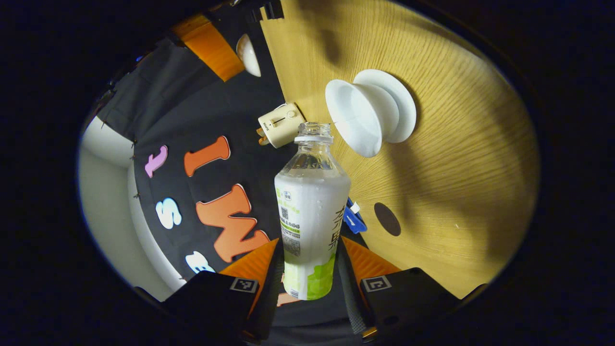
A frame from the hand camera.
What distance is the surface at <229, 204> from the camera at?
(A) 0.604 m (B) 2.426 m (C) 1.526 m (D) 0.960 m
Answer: (A)
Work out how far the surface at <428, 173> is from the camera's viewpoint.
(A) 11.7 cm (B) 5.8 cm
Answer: (A)
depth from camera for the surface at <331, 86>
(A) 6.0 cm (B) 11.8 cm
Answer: (B)
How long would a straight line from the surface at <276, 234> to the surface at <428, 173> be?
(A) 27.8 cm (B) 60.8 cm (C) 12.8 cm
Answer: (B)
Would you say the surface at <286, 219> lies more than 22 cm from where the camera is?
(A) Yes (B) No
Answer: (B)
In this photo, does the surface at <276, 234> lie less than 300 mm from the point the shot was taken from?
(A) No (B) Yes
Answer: (A)
